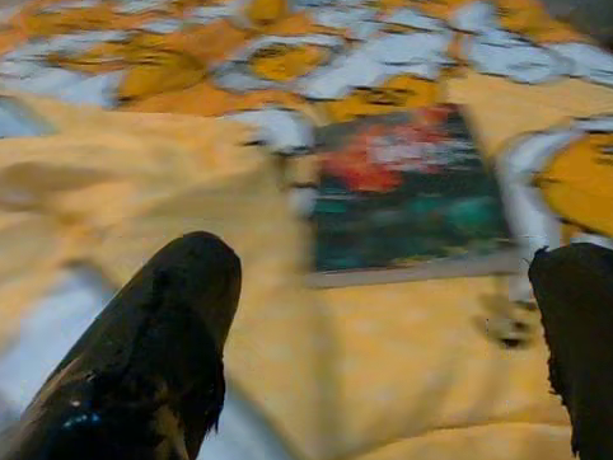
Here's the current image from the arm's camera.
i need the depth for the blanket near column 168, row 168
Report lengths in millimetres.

Around 354 millimetres

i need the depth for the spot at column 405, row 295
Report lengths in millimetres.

Around 309 millimetres

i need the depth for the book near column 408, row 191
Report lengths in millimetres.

Around 375 millimetres

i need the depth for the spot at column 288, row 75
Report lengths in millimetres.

Around 611 millimetres

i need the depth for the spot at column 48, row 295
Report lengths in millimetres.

Around 260 millimetres

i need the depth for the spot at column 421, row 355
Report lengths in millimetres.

Around 280 millimetres

